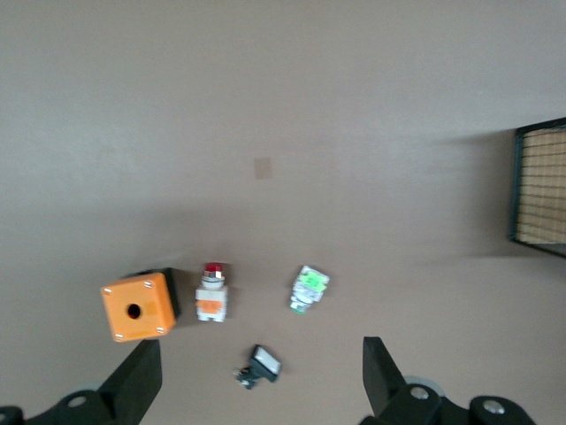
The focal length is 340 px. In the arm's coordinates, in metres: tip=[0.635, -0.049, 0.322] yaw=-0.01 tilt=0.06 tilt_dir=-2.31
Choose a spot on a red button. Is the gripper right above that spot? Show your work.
Red button: pixel (212, 297)
Where the gripper would land: (288, 228)
Error right in the picture ≈ -0.107 m
Error up in the picture ≈ -0.091 m
Picture right, in the arm's axes = (cos(yaw), sin(yaw)) = (cos(-0.01), sin(-0.01)) = (1.000, -0.010)
Picture up, in the arm's axes = (-sin(yaw), cos(yaw)) = (0.010, 1.000)
Move = error right × picture right + error up × picture up = -0.107 × (1.000, -0.010) + (-0.091) × (0.010, 1.000) = (-0.108, -0.090) m
New position = tip + move = (0.635, -0.049) + (-0.108, -0.090) = (0.527, -0.139) m
Length of the move = √((-0.108)² + (-0.090)²) = 0.141 m
Lined up (within 0.02 m)? 0.141 ≥ 0.02, so no
